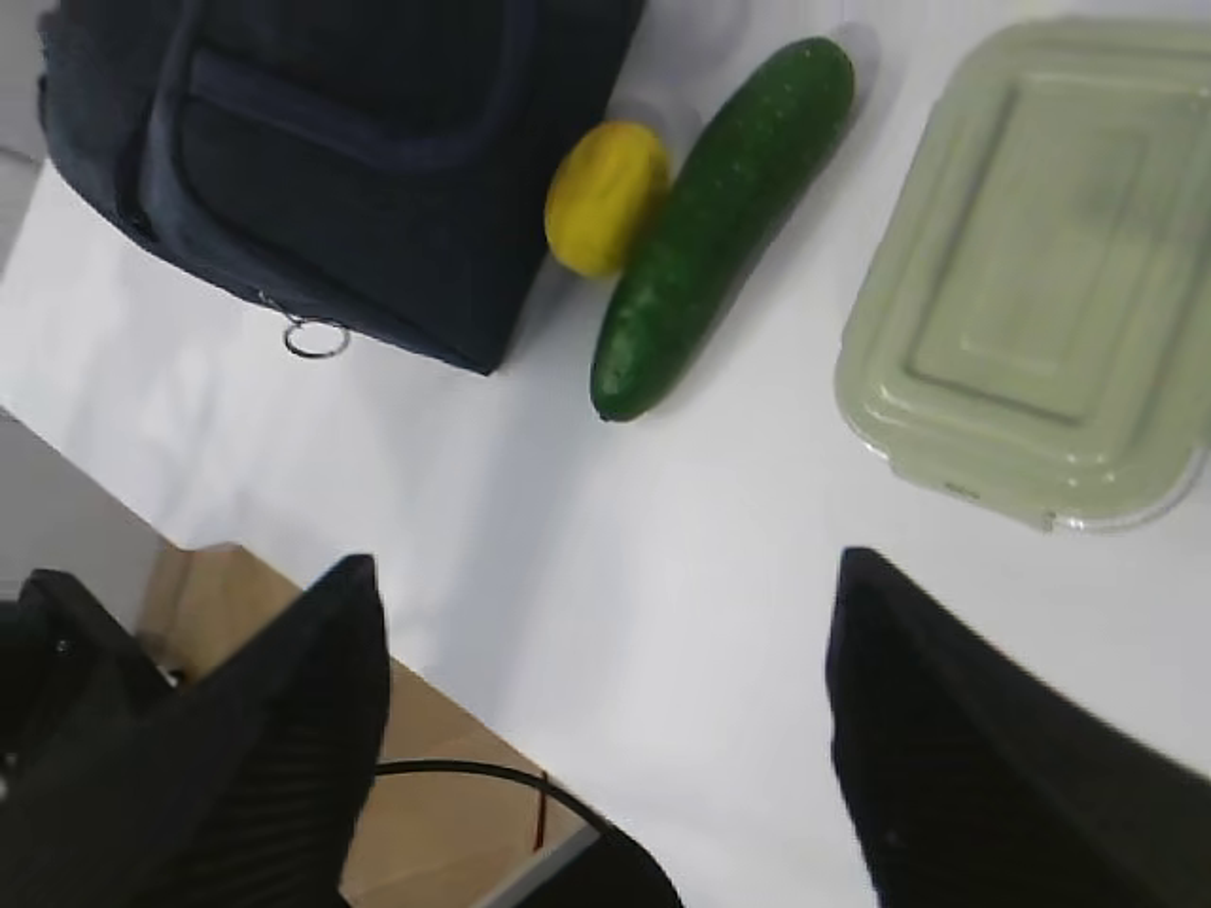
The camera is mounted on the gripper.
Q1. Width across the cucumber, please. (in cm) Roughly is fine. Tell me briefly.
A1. I'd say 4 centimetres.

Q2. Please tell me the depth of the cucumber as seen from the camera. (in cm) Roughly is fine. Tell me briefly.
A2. It's roughly 35 centimetres from the lens.

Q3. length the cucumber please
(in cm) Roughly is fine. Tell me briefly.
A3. 17 centimetres end to end.

